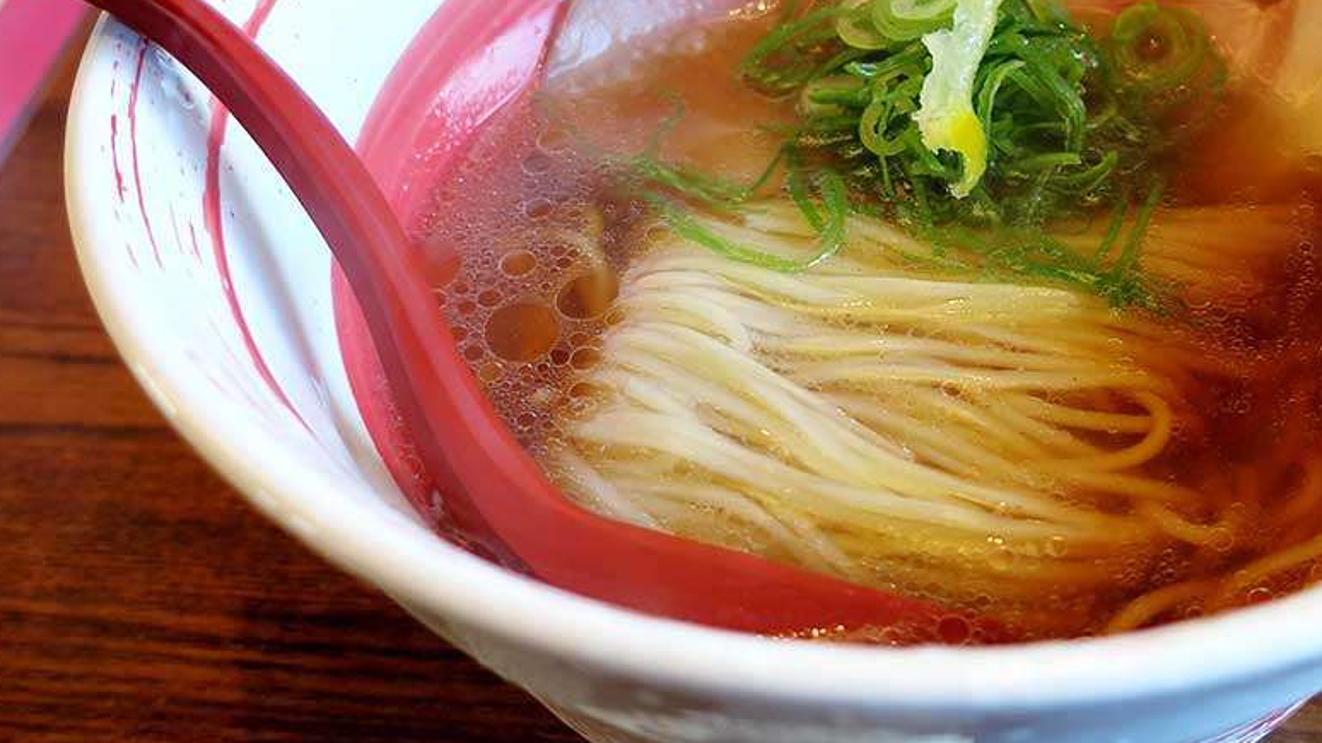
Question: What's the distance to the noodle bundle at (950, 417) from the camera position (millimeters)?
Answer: Depth: 294 millimeters.

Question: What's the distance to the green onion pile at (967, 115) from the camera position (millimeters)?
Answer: Depth: 305 millimeters.

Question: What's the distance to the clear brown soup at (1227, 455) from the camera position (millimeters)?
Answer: Depth: 286 millimeters.

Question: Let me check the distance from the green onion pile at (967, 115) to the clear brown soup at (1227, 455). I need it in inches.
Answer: It's about 2.4 inches.

